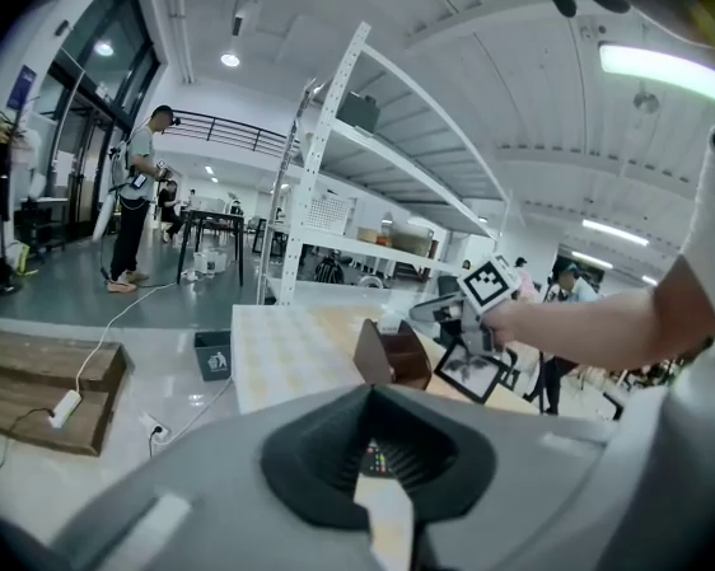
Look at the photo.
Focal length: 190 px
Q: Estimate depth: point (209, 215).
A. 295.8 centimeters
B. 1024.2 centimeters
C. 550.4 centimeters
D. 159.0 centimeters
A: D
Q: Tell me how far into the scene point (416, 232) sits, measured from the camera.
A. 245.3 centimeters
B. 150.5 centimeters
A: B
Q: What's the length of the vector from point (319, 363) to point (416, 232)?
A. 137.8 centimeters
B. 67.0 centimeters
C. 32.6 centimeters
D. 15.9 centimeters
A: A
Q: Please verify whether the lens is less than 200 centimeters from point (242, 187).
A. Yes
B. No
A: B
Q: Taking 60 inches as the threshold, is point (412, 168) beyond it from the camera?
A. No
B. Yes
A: A
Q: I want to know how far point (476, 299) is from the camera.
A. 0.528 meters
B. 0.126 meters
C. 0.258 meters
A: C
